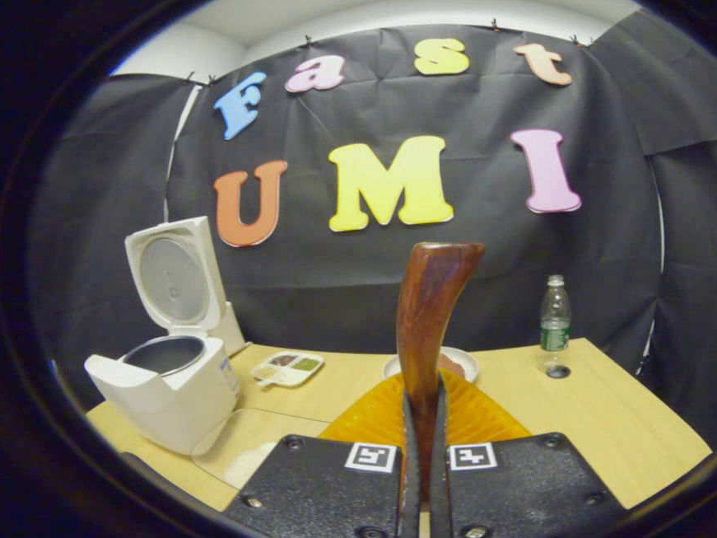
(1) Can you tell if the point at (401, 454) is more than 10 centimetres away from the camera?
[A] No [B] Yes
Solution: A
(2) Can you tell if the point at (220, 250) is more than 50 centimetres away from the camera?
[A] No [B] Yes
Solution: B
(3) Can you tell if the point at (292, 301) is more than 200 centimetres away from the camera?
[A] No [B] Yes
Solution: A
(4) Can you tell if the point at (512, 170) is more than 29 centimetres away from the camera?
[A] No [B] Yes
Solution: B
(5) Can you tell if the point at (286, 174) is more than 50 centimetres away from the camera?
[A] Yes [B] No
Solution: A
(6) Can you tell if the point at (464, 418) is more than 4 centimetres away from the camera?
[A] Yes [B] No
Solution: A
(7) how far apart the point at (292, 301) and the point at (512, 170)
[A] 29.3 centimetres [B] 17.8 centimetres [C] 79.3 centimetres [D] 48.2 centimetres
Solution: C
